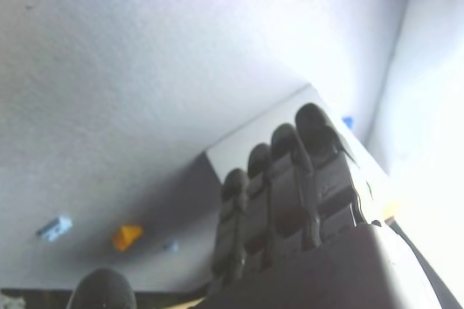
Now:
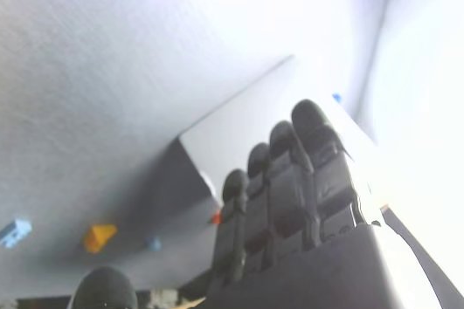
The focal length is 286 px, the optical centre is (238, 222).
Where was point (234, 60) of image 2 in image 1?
[258, 87]
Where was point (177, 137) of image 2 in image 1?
[204, 151]
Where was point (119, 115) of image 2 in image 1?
[157, 131]
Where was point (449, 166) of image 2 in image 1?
[454, 187]
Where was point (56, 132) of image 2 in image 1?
[104, 143]
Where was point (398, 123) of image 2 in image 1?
[406, 145]
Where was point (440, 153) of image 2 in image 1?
[446, 174]
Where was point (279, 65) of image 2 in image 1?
[297, 91]
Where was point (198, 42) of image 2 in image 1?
[229, 73]
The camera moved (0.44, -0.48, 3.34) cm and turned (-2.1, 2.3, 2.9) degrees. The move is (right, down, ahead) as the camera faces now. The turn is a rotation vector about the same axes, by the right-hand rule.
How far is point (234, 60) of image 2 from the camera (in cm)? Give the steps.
In image 1: (258, 87)
Lens distortion: small
Without the rotation = (258, 87) rotated by (2.1, -2.3, -2.9) degrees = (240, 74)
Parallax in y = 74 - 60 = 14 px
Pixels from centre = 74 - 222 = -148 px
Depth = (focal length · move down - pixels from centre · move ahead) / parallax = (286 · (-0.48) - (-148) · 3.34) / 14 = (-137.28 - (-494.32)) / 14 = 357.04 / 14 = 25.5 cm
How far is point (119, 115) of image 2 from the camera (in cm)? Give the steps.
In image 1: (157, 131)
Lens distortion: small
Without the rotation = (157, 131) rotated by (2.1, -2.3, -2.9) degrees = (138, 123)
Parallax in x = 138 - 119 = 19 px
Pixels from centre = 138 - 238 = -100 px
Depth = (focal length · move right - pixels from centre · move ahead) / parallax = (286 · 0.44 - (-100) · 3.34) / 19 = (125.84 - (-334)) / 19 = 459.84 / 19 = 24.2 cm
